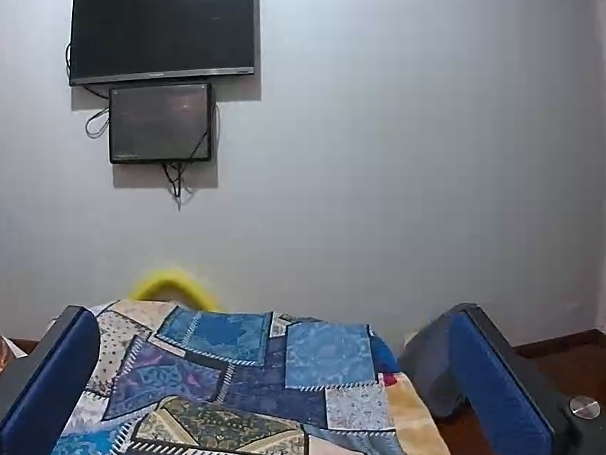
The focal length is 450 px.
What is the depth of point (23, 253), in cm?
169.8
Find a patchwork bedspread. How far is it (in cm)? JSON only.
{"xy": [193, 403], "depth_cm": 62.8}
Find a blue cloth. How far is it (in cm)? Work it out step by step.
Position in the image: (325, 354)
Opposite edges: (286, 354), (371, 354)
Span in the image = 371 - 286 = 85 px
Physical span ≈ 18.8 cm
Distance from the camera = focal length · physical span / span in the image = 450 · 18.8 / 85 = 99.5 cm
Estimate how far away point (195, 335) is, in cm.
101.4
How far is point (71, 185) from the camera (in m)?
1.681
